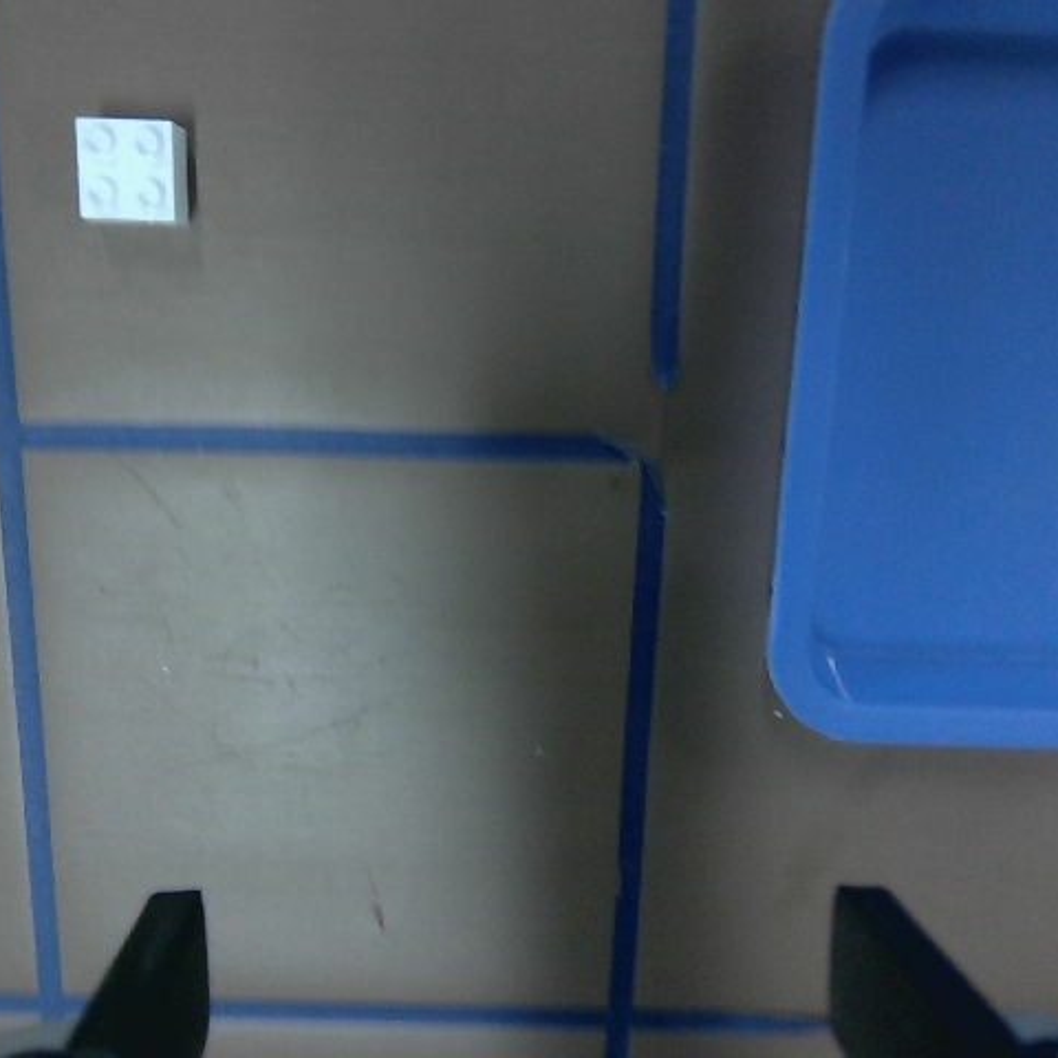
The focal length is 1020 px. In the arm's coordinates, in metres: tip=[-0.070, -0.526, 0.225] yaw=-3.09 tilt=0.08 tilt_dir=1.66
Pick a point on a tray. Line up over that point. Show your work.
Tray: pixel (970, 441)
Spot straight below the gripper: (478, 565)
Gap right in the picture ≈ 0.182 m
Gap up in the picture ≈ 0.043 m
Picture right, in the arm's axes = (cos(yaw), sin(yaw)) = (cos(-3.09), sin(-3.09)) = (-0.999, -0.052)
Picture up, in the arm's axes = (-sin(yaw), cos(yaw)) = (0.052, -0.999)
Move = gap right * picture right + gap up * picture up = 0.182 * (-0.999, -0.052) + 0.043 * (0.052, -0.999) = (-0.180, -0.052) m
New position = tip + move = (-0.070, -0.526) + (-0.180, -0.052) = (-0.250, -0.578) m
Distance to move = sqrt((-0.180)^2 + (-0.052)^2) = 0.187 m
Lined up already (within 0.02 m)? 0.187 >= 0.02, so no
